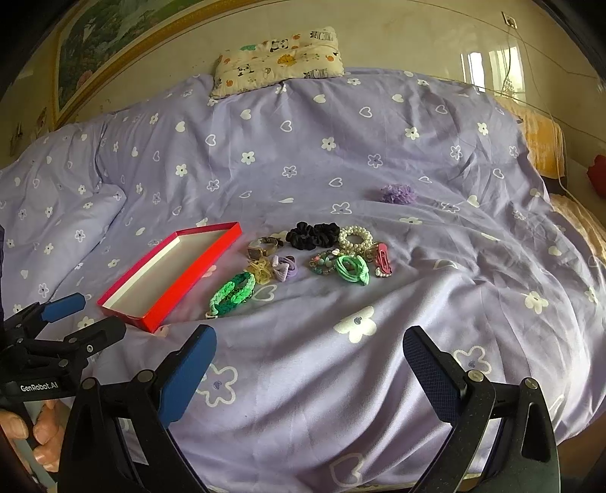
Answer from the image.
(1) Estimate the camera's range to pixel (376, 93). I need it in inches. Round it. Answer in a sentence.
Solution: Looking through the camera, pixel (376, 93) is about 22 inches away.
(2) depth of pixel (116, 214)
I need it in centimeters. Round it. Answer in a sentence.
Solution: Pixel (116, 214) lies at roughly 69 centimeters from the camera.
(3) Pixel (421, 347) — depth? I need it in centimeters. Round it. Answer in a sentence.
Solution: The camera sees pixel (421, 347) at a depth of 9 centimeters.
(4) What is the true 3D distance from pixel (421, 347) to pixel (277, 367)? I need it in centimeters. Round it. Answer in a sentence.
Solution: The vector from pixel (421, 347) to pixel (277, 367) has a length of 13 centimeters.
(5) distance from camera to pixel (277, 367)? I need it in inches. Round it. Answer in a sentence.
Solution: Measured from the camera, pixel (277, 367) is 7 inches away.
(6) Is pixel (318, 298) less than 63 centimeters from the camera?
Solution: Yes
